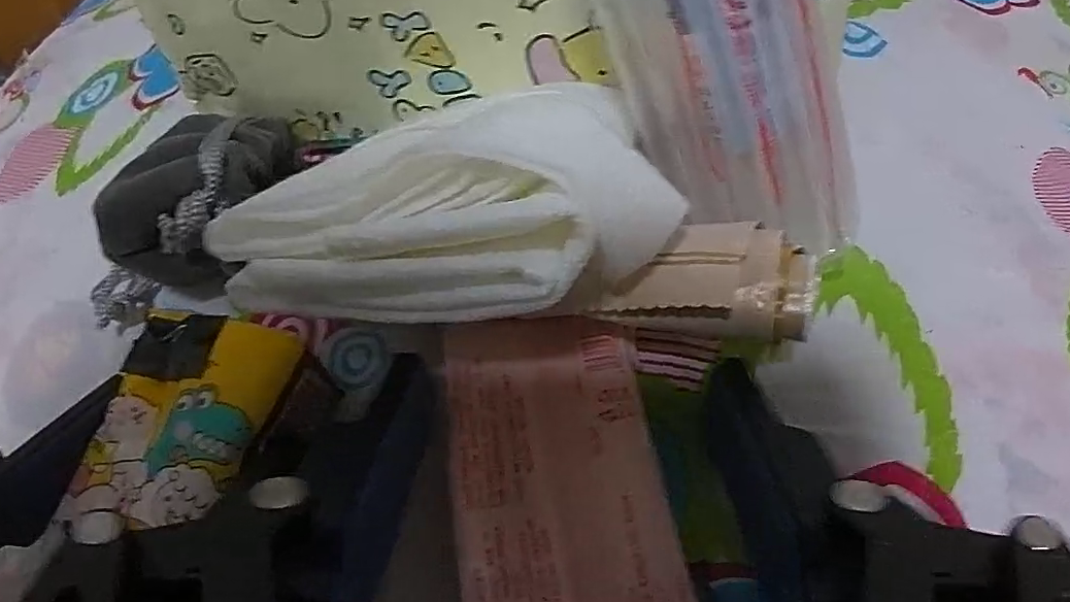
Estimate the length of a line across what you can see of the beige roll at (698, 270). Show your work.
Actual span ≈ 2.0 cm
Edge pixels: (691, 337), (703, 225)
Span in the image = √((703 − 691)² + (337 − 225)²) = 113 px
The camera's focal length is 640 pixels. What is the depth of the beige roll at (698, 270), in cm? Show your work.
Depth = focal length × actual span ÷ span in the image = 640 × 2.0 ÷ 113 = 11.3 cm
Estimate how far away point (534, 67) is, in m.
0.160
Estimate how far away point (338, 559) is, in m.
0.068
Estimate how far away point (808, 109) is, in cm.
11.5
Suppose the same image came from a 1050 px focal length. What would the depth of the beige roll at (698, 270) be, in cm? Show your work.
Depth = focal length × actual span ÷ span in the image = 1050 × 2.0 ÷ 113 = 18.6 cm
